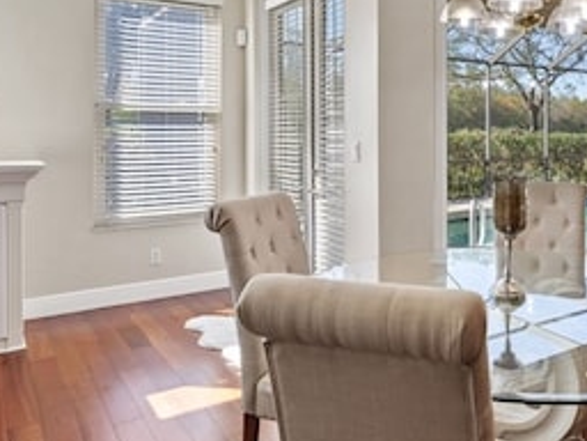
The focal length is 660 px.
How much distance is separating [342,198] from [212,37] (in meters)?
1.88

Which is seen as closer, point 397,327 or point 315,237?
point 397,327

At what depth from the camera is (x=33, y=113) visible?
15.0 ft

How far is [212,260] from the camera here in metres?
5.29

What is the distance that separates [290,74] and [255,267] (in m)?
2.64

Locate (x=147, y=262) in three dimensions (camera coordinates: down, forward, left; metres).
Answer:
(0.27, 5.06, 0.99)

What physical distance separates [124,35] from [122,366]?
2.28 m

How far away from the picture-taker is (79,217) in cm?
480

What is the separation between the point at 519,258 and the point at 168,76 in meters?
3.26

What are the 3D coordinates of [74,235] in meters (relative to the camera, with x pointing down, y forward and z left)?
(0.06, 4.81, 1.41)

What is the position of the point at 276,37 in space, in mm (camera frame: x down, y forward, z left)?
(-1358, 4832, 111)

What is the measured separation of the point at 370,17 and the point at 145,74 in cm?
213

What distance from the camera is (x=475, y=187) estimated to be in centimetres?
327

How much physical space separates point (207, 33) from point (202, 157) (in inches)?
36.7

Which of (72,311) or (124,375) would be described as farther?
(72,311)

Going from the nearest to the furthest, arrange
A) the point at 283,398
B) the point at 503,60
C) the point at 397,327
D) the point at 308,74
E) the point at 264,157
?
the point at 397,327 < the point at 283,398 < the point at 503,60 < the point at 308,74 < the point at 264,157

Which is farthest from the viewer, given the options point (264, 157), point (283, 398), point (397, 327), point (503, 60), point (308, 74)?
point (264, 157)

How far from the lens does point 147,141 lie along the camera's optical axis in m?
4.96

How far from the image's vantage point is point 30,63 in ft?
14.8

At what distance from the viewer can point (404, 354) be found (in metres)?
1.00

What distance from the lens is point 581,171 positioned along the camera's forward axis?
10.0ft

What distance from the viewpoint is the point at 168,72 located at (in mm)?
4950
